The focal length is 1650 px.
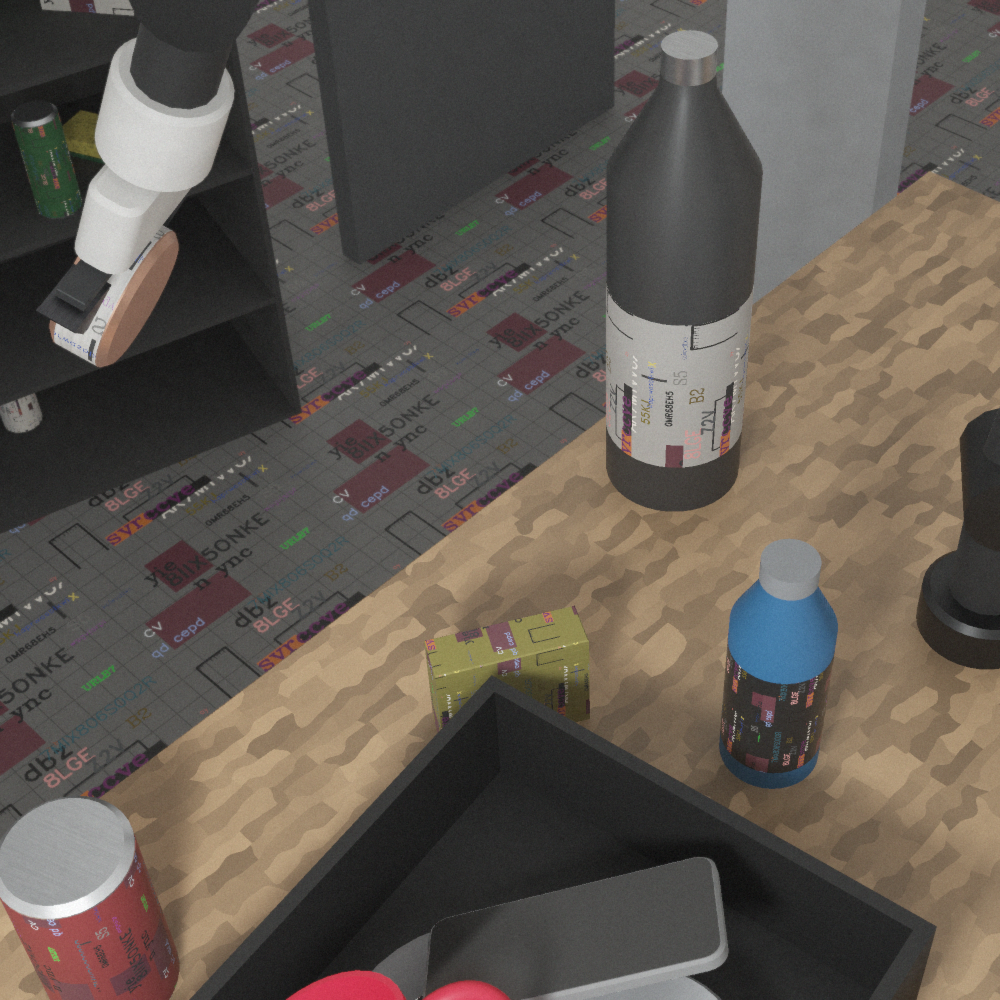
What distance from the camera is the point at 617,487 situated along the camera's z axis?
1080 millimetres

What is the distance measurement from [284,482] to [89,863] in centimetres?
147.7

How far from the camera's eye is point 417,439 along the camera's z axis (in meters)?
2.265

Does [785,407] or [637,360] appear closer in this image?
[637,360]

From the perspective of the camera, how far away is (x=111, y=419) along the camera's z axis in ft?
7.577

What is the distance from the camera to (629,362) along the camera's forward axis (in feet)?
3.256

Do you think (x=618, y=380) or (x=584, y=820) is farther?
(x=618, y=380)

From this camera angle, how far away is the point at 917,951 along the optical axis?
2.488ft

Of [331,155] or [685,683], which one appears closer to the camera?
[685,683]

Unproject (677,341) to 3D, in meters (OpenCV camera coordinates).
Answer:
(0.104, -0.093, 0.964)

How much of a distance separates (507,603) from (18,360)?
126.5cm

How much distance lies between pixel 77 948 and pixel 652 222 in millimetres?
479

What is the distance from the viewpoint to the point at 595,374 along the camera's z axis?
92.25 inches

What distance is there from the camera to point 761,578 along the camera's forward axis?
0.825m

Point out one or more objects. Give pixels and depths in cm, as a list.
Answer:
- can (86, 903): 74.4 cm

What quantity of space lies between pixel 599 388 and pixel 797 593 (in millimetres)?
1520

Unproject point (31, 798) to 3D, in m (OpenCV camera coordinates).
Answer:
(-0.533, 0.340, 1.875)

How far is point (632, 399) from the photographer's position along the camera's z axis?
1.011 metres
